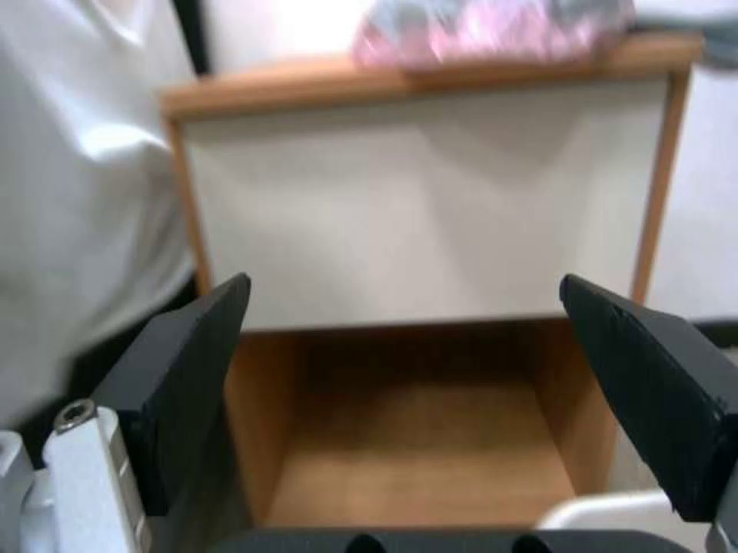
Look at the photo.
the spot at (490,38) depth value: 0.20 m
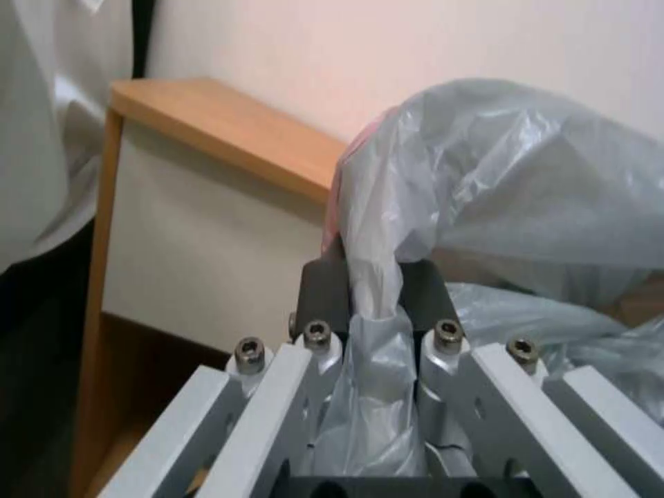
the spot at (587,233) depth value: 0.13 m
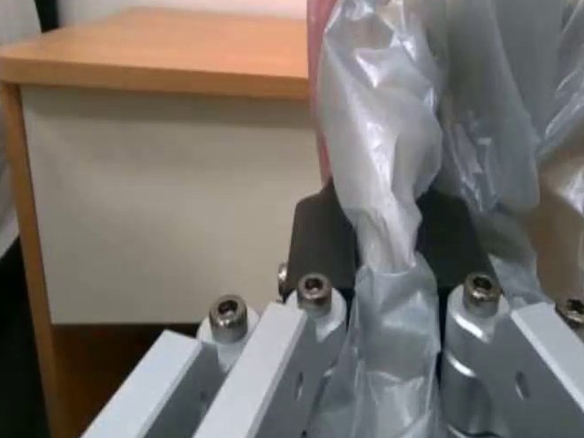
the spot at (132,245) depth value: 0.33 m
